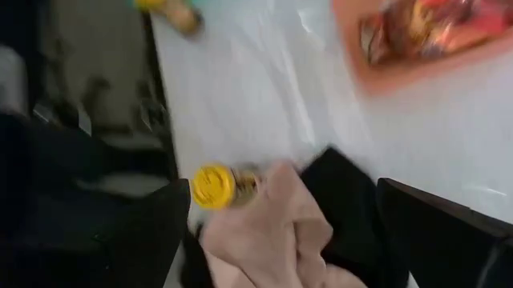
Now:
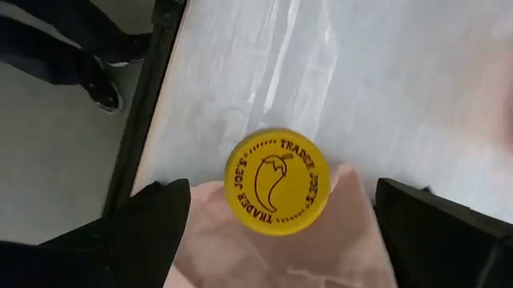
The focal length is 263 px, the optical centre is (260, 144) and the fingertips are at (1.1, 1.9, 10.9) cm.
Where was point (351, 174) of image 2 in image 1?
[283, 167]
